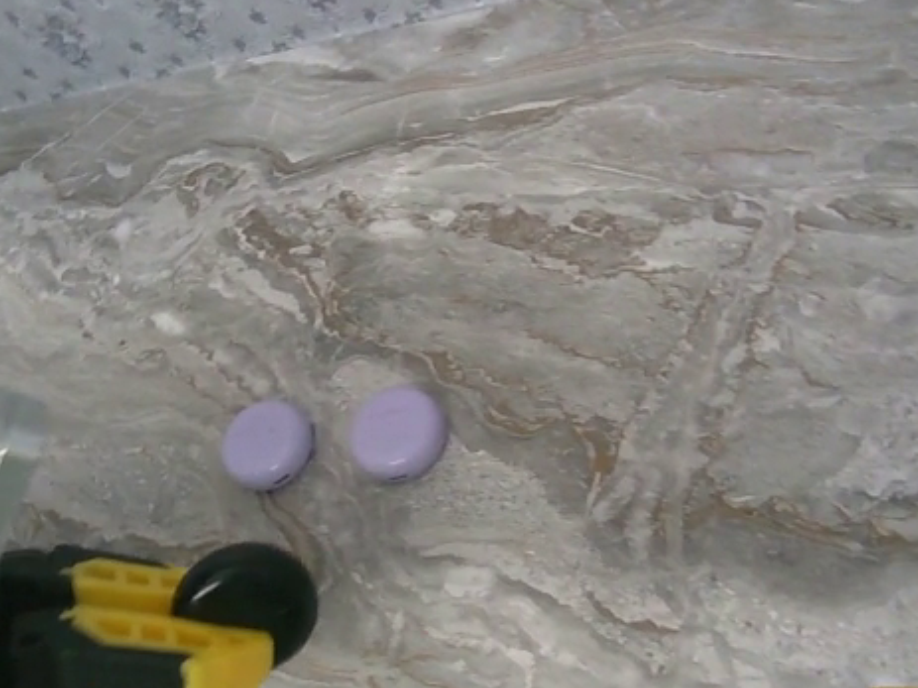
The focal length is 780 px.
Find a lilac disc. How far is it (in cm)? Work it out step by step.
Location: (401, 425)
Opposite edges: (364, 469), (433, 400)
Apparent size = √((433 − 364)² + (469 − 400)²) = 98 px
Real size ≈ 4.7 cm
Depth = focal length × real size ÷ apparent size = 780 × 4.7 ÷ 98 = 37.4 cm
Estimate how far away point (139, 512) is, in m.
0.43
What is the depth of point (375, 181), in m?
0.49
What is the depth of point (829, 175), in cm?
39.3
